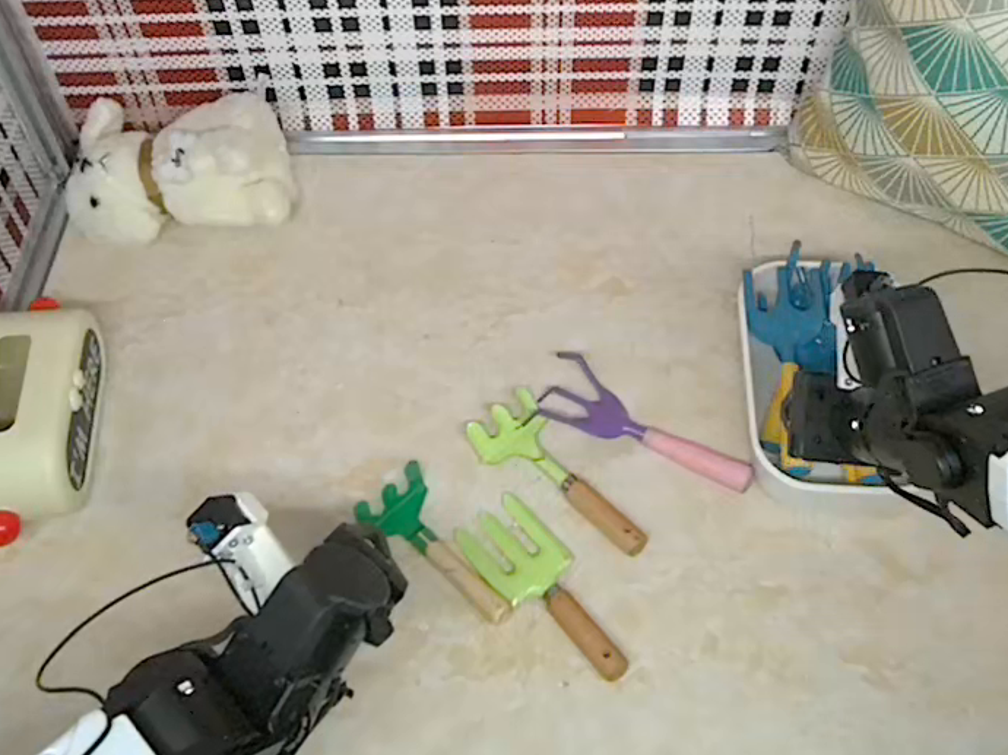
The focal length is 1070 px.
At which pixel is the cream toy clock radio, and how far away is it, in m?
(16, 411), 0.900 m
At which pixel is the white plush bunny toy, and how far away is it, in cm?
(227, 159), 106.7 cm
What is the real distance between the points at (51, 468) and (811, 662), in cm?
64.4
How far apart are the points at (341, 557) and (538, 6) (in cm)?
68.2
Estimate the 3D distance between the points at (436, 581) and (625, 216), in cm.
46.0
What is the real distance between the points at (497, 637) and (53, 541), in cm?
39.5
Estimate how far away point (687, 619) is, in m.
0.89
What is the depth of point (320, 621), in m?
0.62
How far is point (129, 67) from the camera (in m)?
1.21
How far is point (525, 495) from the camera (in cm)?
95.6
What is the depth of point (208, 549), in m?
0.74
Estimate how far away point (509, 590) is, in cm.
88.9
